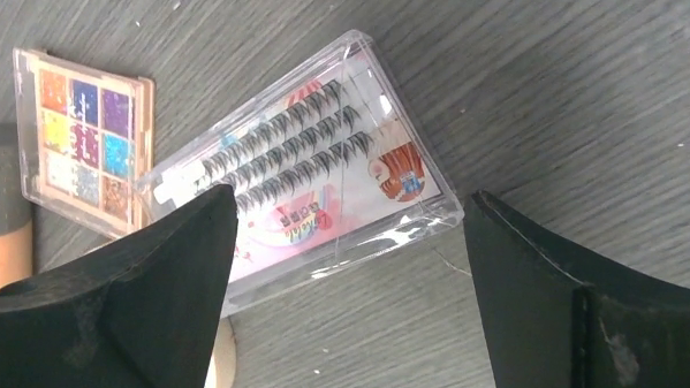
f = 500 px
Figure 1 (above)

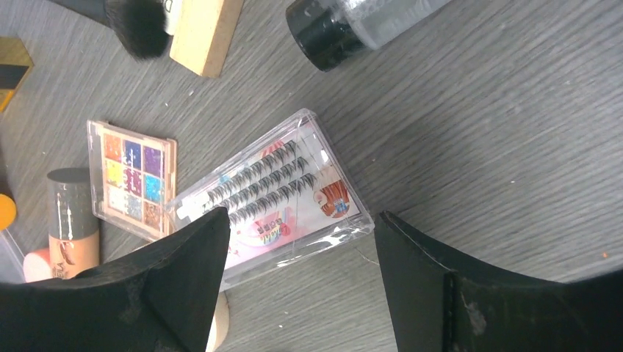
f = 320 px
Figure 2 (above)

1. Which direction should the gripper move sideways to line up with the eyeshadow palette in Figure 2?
left
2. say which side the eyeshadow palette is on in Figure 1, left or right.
left
